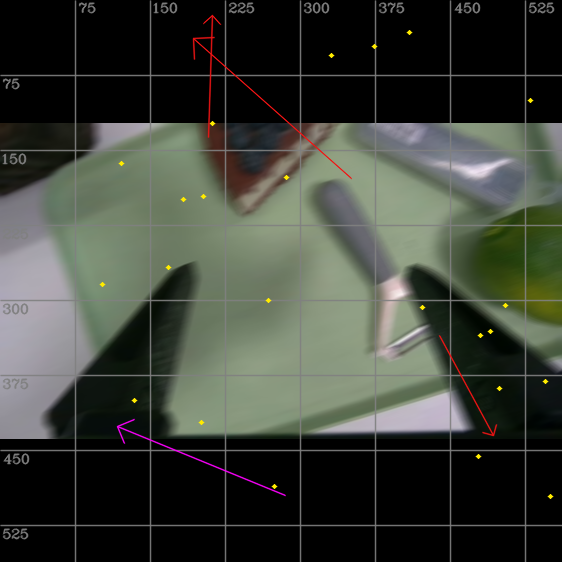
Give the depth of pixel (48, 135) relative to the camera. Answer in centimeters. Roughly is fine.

19 cm

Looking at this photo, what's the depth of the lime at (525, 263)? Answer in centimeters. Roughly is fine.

16 cm

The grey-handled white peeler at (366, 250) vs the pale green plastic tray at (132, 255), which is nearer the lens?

the grey-handled white peeler

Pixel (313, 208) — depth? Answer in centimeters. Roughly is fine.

23 cm

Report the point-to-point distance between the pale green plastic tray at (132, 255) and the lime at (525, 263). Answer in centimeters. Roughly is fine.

28 cm

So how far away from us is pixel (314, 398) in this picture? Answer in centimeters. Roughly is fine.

23 cm

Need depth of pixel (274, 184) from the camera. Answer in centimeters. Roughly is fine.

21 cm

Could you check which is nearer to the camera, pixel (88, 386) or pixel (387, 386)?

pixel (88, 386)

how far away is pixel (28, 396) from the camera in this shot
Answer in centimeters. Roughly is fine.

25 cm

